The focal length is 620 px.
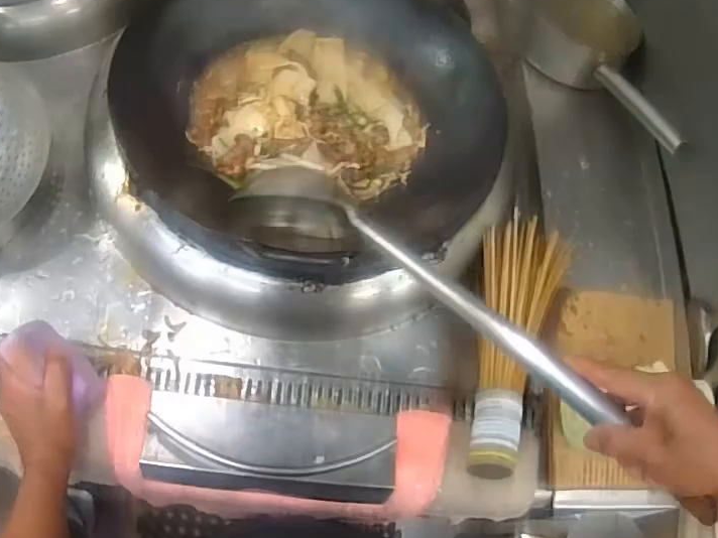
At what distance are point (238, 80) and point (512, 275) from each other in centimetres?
40.0

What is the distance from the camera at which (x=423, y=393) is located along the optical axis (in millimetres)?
710

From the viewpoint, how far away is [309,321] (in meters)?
0.730

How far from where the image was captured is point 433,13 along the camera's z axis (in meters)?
0.746

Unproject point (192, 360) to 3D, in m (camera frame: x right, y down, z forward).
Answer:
(-0.186, 0.103, 0.676)

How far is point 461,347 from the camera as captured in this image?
743 mm

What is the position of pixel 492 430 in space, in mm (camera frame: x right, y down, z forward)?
(138, 159, 603)

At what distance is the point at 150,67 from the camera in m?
0.640

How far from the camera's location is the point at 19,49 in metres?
0.811

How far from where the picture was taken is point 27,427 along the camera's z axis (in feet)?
1.627

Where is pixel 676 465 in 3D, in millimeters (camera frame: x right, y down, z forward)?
(224, 129, 372)

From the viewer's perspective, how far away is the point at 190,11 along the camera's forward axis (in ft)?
2.356

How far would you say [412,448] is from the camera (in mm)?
612
